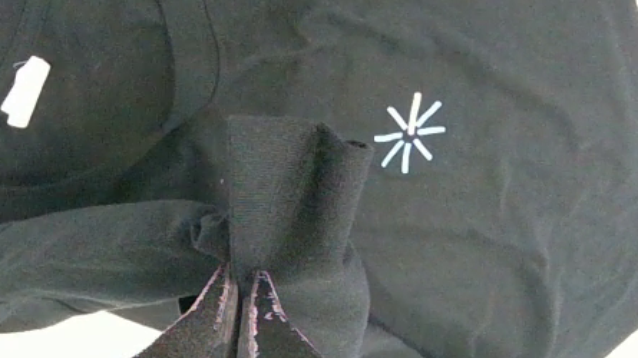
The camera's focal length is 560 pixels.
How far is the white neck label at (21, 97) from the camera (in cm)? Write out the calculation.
Actual span ≈ 3.4 cm
Edge pixels: (10, 123), (40, 58)
Apparent span = √((40 - 10)² + (123 - 58)²) = 72 px
Depth = focal length · actual span / apparent span = 560 · 3.4 / 72 = 26.4 cm
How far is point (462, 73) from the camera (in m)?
0.35
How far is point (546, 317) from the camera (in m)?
0.52
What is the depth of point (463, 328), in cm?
48.5
